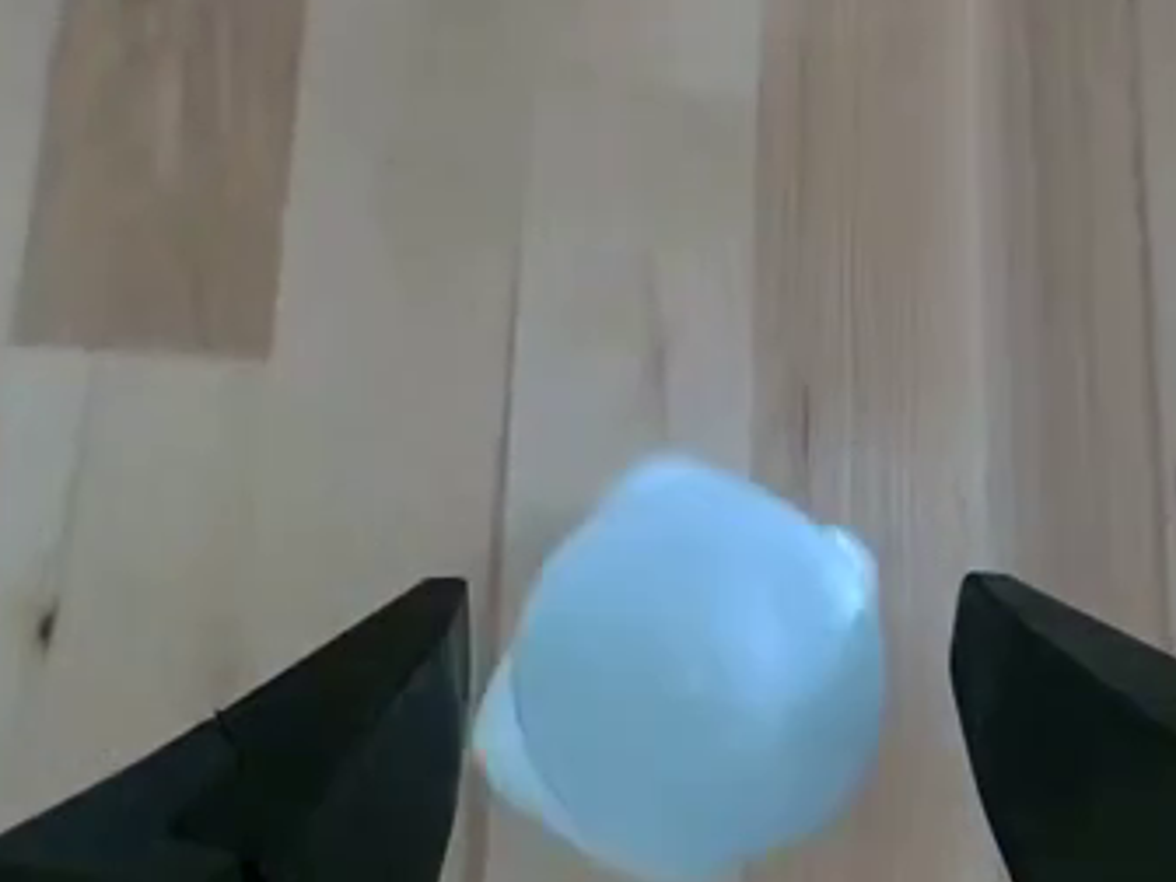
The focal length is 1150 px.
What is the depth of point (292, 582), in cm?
19.7
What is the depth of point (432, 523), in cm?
20.0
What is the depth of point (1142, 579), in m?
0.206
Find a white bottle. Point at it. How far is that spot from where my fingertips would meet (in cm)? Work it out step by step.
Where the fingertips would meet: at (723, 632), depth: about 10.9 cm
White bottle: at (680, 719), depth: about 11.7 cm
Ahead = object depth - fingertip depth = 11.7 - 10.9 = 0.8 cm
Right of the fingertips: about -0.4 cm
Down from the fingertips: about 1.0 cm
Total distance = sqrt(ahead^2 + right^2 + down^2) = sqrt(0.8^2 + (-0.4)^2 + 1.0^2) = 1.3 cm
